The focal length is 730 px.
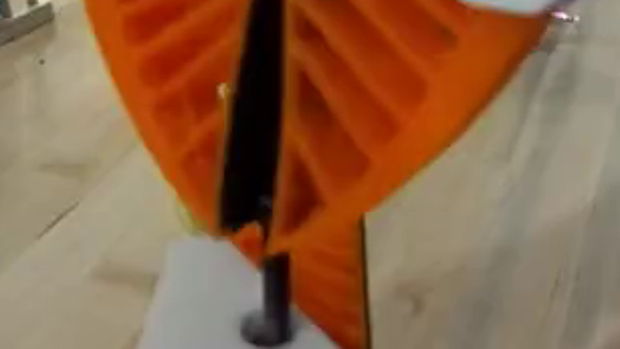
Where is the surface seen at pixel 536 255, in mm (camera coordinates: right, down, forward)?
(126, 45, 403)

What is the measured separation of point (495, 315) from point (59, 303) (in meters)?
0.222

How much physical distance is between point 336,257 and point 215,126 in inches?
1.99

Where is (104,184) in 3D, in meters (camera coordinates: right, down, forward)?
(-0.125, 0.006, 0.462)

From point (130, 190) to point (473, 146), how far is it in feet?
0.725

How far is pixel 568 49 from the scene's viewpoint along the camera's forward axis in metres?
0.581

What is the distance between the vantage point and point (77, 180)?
46.7cm

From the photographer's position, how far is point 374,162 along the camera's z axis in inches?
4.94

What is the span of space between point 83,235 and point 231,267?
31.1 cm

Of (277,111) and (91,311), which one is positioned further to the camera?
(91,311)

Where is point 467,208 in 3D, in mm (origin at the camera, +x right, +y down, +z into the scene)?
(95, 20, 435)

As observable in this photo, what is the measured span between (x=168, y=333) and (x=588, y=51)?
1.771 feet

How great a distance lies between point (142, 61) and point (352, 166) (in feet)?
0.142

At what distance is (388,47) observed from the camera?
12.0cm

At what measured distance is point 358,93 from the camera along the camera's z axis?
125 mm

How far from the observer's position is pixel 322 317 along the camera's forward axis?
0.158m

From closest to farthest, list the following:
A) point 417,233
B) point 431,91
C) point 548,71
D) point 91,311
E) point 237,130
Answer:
1. point 431,91
2. point 237,130
3. point 91,311
4. point 417,233
5. point 548,71

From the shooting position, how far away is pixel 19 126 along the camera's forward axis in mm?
514

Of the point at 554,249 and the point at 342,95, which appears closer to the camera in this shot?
the point at 342,95

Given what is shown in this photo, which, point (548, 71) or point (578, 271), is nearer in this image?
point (578, 271)

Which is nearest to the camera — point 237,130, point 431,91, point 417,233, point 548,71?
point 431,91

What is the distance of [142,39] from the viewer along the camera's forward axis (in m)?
0.137

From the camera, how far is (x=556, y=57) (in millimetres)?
572
